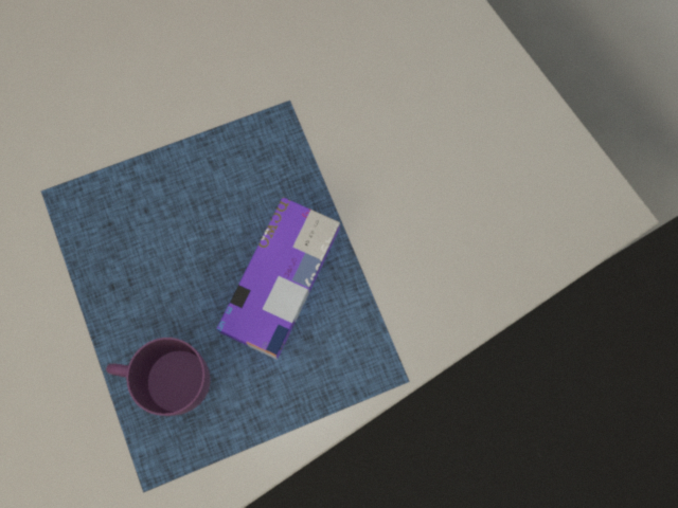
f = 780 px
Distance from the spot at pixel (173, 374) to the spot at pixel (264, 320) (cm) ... 11.0 cm
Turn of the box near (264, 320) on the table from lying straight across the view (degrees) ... 65 degrees
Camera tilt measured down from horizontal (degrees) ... 77 degrees
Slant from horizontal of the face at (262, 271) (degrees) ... 0 degrees
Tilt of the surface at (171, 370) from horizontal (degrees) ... 0 degrees
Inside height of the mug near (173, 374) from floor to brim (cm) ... 6.9 cm
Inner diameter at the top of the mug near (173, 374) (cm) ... 6.9 cm
